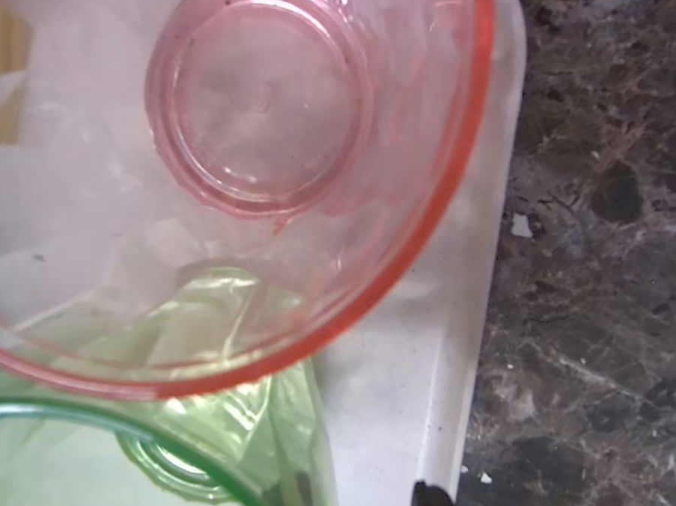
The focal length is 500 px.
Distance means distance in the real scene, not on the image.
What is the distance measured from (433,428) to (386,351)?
0.089 feet

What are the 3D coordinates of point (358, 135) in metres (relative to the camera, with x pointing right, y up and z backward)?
(0.006, 0.032, -0.147)

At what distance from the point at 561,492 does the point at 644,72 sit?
5.03 inches

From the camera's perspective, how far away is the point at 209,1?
14.1 cm

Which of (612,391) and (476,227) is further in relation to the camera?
(612,391)

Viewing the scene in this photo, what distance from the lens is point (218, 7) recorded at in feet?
0.463

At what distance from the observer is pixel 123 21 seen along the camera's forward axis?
0.467 feet

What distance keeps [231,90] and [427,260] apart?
2.90 inches

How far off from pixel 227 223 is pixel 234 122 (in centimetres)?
2.8

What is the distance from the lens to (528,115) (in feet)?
0.485

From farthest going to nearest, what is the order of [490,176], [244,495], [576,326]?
[576,326]
[490,176]
[244,495]

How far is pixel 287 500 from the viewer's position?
12.3 cm

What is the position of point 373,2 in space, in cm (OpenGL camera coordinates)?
(1.0, 6.7, -14.0)

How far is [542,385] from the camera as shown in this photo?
163 millimetres

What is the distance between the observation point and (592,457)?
0.549ft

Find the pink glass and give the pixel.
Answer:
(135,75)

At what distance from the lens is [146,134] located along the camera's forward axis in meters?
0.148

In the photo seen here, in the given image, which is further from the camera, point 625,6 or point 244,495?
point 625,6
